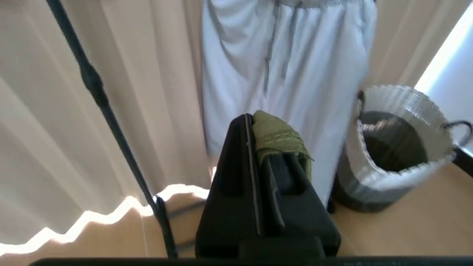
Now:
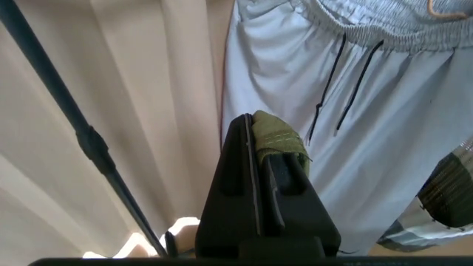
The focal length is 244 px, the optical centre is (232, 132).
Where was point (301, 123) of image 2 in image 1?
[258, 78]
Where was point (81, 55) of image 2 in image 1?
[86, 20]
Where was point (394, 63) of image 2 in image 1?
[312, 19]
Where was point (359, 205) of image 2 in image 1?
[308, 147]
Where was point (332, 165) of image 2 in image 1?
[285, 113]
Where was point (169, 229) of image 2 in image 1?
[159, 193]
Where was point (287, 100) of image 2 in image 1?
[247, 60]
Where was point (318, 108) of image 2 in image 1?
[268, 61]
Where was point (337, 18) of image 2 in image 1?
out of view
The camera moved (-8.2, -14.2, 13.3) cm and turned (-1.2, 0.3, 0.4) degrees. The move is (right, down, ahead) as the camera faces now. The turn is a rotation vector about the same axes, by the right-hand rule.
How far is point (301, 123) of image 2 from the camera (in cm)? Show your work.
In image 1: (258, 78)
Lens distortion: small
Without the rotation = (258, 78) rotated by (1.2, -0.3, -0.4) degrees = (256, 72)
Disparity in y = 72 - 123 = -51 px
Pixels from centre = 72 - 132 = -60 px
Depth = (focal length * move down - pixels from centre * move ahead) / disparity = (244 * (-14.2) - (-60) * 13.3) / (-51) = (-3464.8 - (-798)) / (-51) = -2666.8 / (-51) = 52.3 cm
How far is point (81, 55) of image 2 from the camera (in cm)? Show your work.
In image 1: (86, 20)
Lens distortion: small
Without the rotation = (86, 20) rotated by (1.2, -0.3, -0.4) degrees = (82, 14)
Disparity in y = 14 - 55 = -41 px
Pixels from centre = 14 - 132 = -118 px
Depth = (focal length * move down - pixels from centre * move ahead) / disparity = (244 * (-14.2) - (-118) * 13.3) / (-41) = (-3464.8 - (-1569.4)) / (-41) = -1895.4 / (-41) = 46.2 cm
